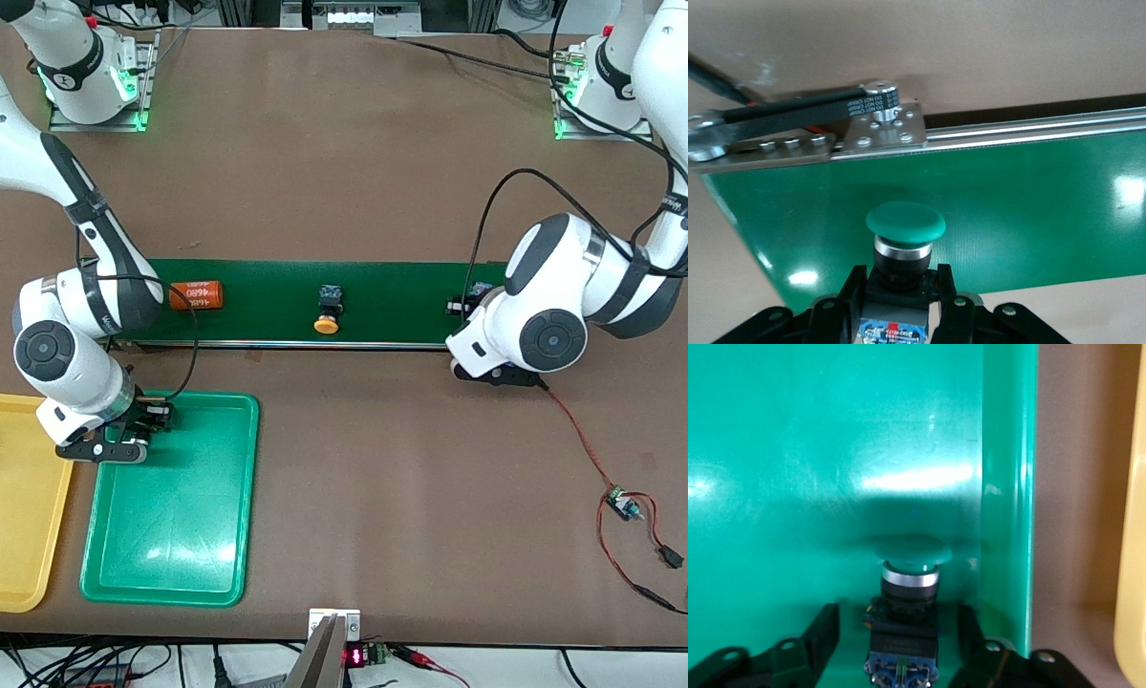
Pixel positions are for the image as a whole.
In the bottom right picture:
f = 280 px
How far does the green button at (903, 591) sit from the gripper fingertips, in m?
0.04

